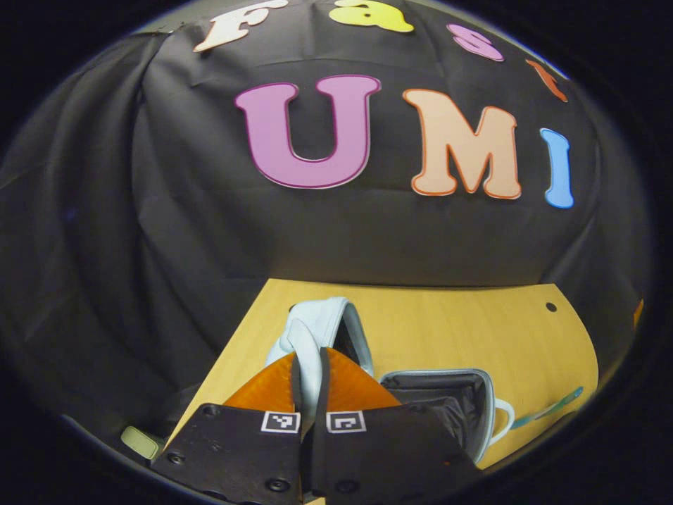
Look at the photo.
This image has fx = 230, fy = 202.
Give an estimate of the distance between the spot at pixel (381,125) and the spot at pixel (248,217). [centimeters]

39.9 cm

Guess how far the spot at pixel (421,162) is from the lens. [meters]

0.412 m

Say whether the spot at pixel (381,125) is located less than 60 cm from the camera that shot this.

yes

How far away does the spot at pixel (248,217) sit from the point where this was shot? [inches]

20.9 in

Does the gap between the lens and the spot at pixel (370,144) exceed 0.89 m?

no

